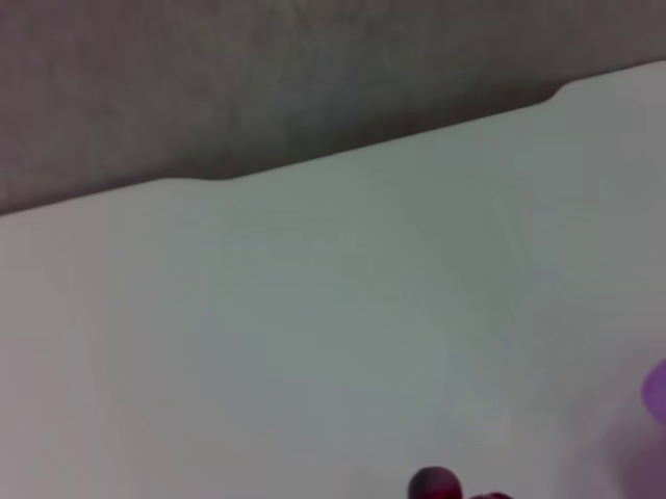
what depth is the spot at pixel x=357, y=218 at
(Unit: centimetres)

48.8 cm

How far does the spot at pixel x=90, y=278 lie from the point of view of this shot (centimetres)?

45.2 cm

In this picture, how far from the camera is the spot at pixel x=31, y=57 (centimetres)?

45.3 cm

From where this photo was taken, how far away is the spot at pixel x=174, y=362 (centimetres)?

38.2 cm

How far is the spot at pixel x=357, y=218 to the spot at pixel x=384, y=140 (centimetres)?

14.8 cm

